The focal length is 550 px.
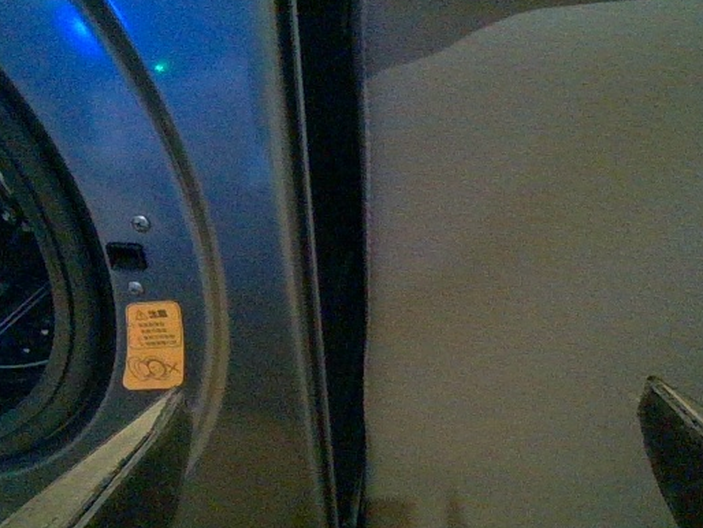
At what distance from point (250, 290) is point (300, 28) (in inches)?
4.89

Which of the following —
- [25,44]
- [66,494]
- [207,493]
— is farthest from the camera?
[207,493]

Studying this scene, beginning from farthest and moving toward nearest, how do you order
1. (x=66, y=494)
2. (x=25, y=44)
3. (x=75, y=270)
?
(x=75, y=270) → (x=25, y=44) → (x=66, y=494)

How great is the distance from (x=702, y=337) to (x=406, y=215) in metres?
0.173

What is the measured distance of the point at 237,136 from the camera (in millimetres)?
233

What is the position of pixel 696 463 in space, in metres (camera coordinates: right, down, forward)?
(0.054, 0.031, 0.083)

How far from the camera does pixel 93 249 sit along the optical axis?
0.917ft

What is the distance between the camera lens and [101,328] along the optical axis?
0.309 metres

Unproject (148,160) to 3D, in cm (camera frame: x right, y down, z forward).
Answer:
(-9.1, -4.6, 24.4)

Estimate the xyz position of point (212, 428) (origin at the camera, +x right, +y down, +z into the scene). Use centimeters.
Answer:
(-8.3, 9.9, 32.6)

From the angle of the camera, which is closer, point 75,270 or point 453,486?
point 75,270

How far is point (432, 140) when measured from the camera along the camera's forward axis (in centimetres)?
25.0

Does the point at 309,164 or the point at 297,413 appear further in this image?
the point at 297,413

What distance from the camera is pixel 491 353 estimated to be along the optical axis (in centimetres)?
30.7

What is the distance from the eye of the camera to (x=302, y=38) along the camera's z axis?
22.8cm

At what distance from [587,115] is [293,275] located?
0.499ft

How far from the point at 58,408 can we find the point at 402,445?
0.730ft

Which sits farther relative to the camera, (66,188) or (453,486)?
(453,486)

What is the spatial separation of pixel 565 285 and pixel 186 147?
0.196 m

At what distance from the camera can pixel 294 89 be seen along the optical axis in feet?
0.763

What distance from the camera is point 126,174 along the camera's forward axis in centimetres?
25.0

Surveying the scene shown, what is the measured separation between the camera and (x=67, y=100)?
0.235m

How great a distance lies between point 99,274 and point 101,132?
8.3 cm
